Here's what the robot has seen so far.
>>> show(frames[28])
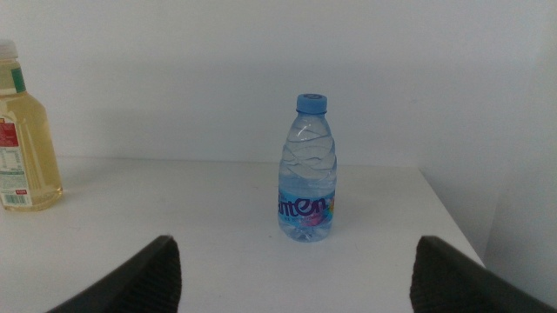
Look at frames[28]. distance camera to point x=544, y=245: 0.567 m.
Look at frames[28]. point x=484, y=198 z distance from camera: 0.694 m.
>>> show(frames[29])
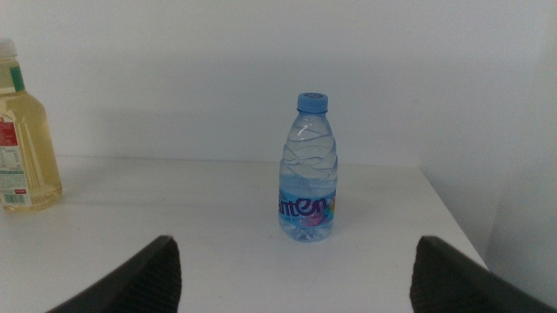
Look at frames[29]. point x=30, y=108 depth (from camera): 0.485 m.
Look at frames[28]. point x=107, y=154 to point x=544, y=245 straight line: 0.702 m.
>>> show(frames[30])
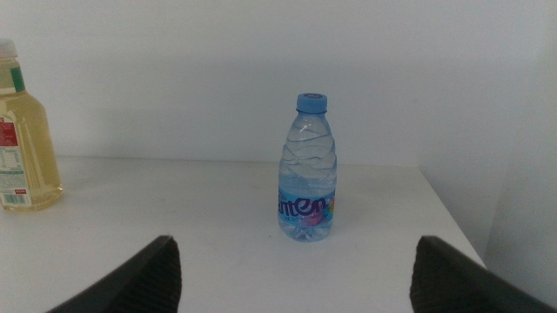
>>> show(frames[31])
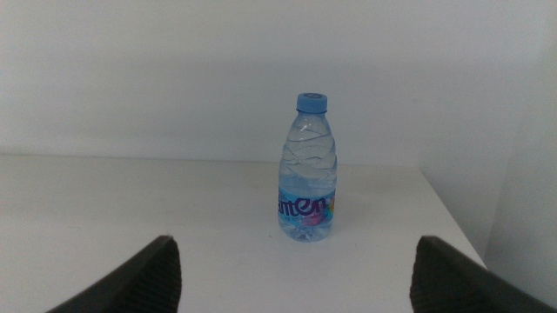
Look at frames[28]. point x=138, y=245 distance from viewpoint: 0.445 m.
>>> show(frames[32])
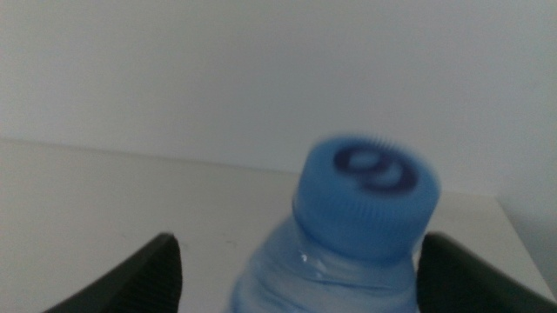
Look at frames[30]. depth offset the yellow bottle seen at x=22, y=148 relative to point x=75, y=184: -0.107 m.
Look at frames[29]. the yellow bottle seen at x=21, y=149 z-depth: 0.479 m.
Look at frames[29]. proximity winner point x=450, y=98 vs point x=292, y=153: Point x=292, y=153.
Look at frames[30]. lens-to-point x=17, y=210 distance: 0.504 m.
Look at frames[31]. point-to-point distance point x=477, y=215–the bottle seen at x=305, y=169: 0.437 m.
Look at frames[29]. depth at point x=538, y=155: 0.590 m.
